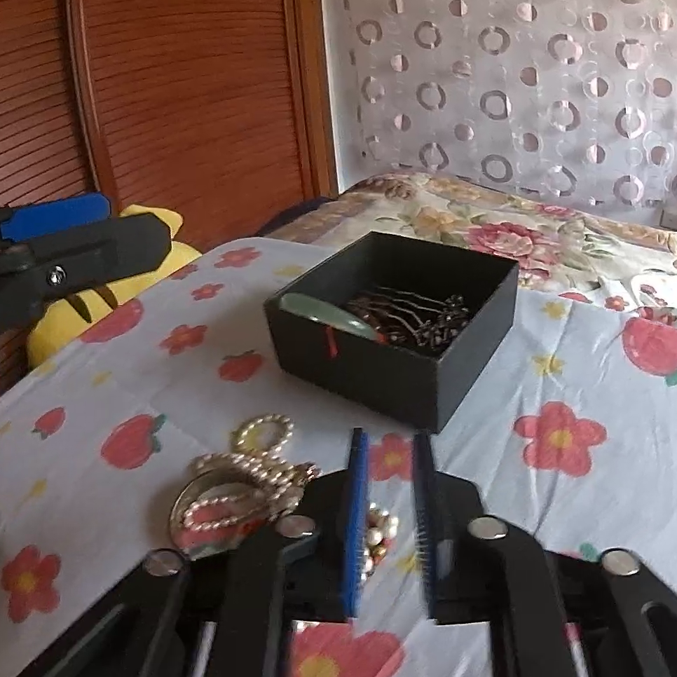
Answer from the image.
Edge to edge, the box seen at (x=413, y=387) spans 0.14 m.
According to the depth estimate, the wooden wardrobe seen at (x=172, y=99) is 0.80 m from the camera.
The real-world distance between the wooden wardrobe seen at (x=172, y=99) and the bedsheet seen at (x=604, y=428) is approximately 1.05 m.
